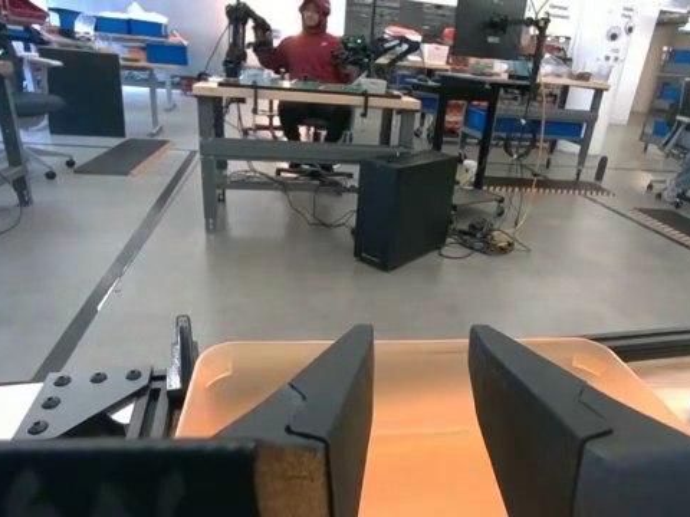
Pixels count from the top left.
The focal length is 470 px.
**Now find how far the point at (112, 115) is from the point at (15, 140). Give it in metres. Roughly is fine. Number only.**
1.73

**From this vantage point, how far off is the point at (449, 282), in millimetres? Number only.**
2378

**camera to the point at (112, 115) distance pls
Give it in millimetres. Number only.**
4453

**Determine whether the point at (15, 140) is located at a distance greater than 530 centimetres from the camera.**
Nope.

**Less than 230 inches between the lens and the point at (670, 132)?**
Yep.

